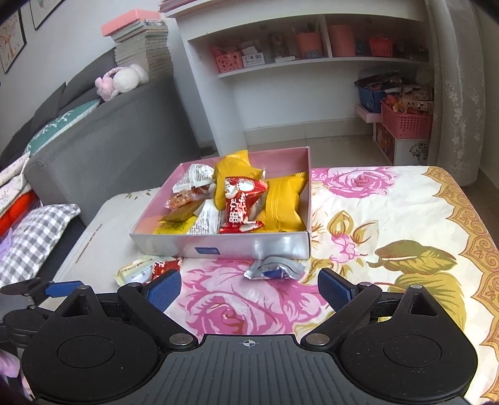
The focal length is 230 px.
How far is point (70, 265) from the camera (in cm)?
36.3
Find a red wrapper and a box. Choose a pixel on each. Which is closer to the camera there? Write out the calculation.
Red wrapper: pixel (243, 192), depth ~ 26.5 cm
Box: pixel (281, 162), depth ~ 39.8 cm
Depths: 26.5 < 39.8
Closer: red wrapper
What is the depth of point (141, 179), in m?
0.77
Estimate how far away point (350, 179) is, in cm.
35.4
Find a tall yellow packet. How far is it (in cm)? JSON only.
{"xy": [279, 215], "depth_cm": 27.4}
